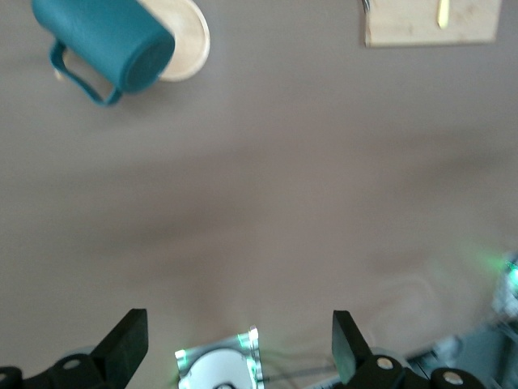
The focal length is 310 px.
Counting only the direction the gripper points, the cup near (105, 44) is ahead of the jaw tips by 135 mm.
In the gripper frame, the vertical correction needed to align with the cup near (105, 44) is 190 mm up.
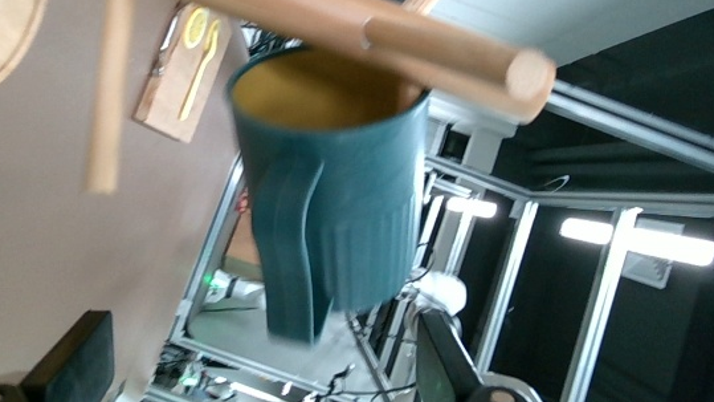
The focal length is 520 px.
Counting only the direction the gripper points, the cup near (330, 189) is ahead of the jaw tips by 17 mm.
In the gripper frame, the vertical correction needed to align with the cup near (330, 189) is 40 mm up.
